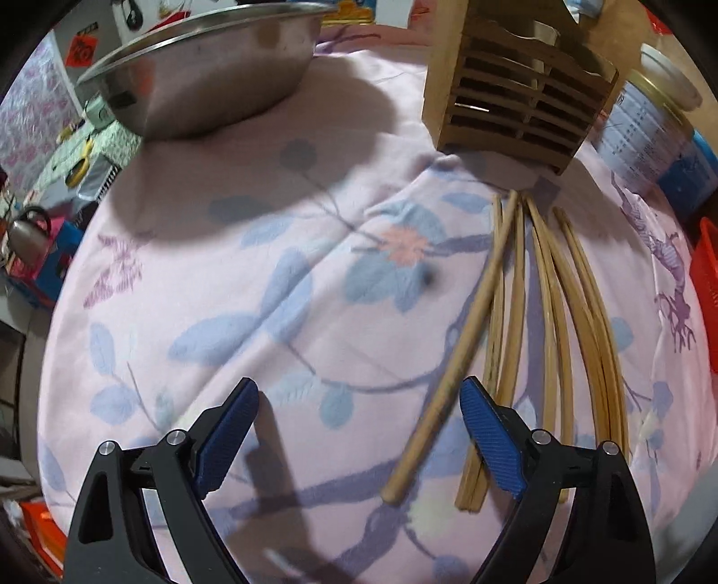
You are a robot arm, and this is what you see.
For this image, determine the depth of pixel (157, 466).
That's 5.2 centimeters.
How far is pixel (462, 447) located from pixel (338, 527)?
About 6.8 centimeters, straight-line.
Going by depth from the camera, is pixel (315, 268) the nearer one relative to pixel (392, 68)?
yes
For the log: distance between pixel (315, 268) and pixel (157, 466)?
~11.6 centimeters
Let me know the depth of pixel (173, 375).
I'd say 11.5 centimeters.
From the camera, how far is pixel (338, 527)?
It's 9.3 centimeters away.
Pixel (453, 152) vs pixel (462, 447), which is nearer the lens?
Pixel (462, 447) is nearer.
